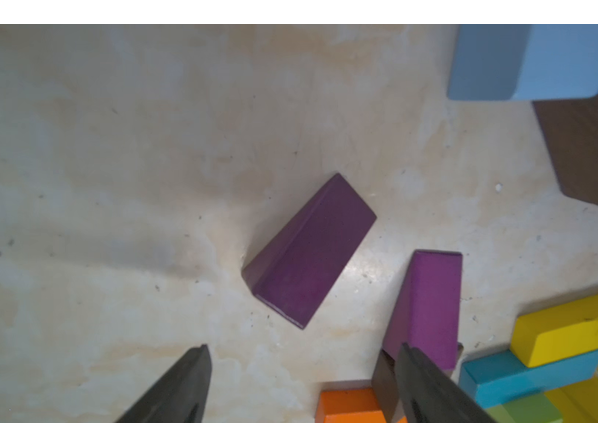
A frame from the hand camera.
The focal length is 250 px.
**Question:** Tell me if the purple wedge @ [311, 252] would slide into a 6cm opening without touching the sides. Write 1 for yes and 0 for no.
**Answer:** 1

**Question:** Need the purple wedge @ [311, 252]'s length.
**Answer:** 5.7cm.

